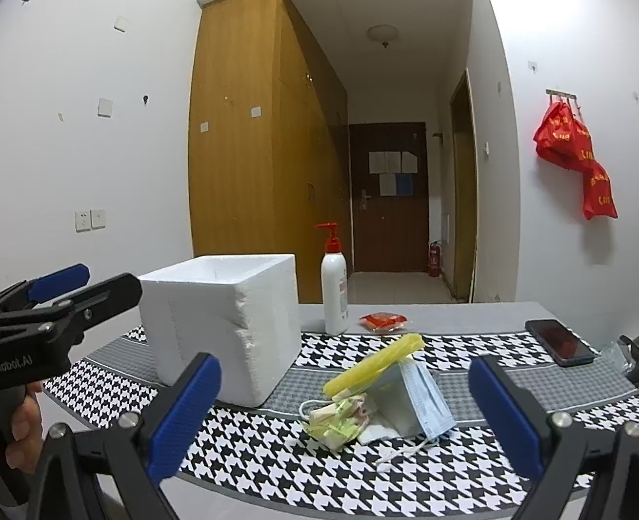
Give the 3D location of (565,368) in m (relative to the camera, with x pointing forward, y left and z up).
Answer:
(0.310, -0.362, -0.160)

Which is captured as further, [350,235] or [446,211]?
[350,235]

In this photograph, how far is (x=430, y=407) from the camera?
262 millimetres

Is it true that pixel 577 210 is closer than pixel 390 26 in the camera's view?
Yes

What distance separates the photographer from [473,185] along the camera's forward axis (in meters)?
2.53

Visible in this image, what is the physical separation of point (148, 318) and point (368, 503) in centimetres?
33.6

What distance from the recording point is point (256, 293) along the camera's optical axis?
33.6 cm

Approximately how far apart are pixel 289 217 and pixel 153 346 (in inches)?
60.69

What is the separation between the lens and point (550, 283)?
46.31 inches

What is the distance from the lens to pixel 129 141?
1.21m

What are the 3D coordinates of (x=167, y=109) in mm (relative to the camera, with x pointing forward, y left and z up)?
(1433, 911, 883)

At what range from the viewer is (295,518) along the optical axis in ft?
0.57

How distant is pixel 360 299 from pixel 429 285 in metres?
0.91

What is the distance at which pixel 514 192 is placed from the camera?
1.24 metres

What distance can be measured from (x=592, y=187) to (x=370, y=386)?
1513 mm

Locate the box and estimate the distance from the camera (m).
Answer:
(227, 322), 0.311 m

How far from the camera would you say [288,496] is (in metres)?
0.20

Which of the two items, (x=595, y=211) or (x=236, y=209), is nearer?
(x=595, y=211)
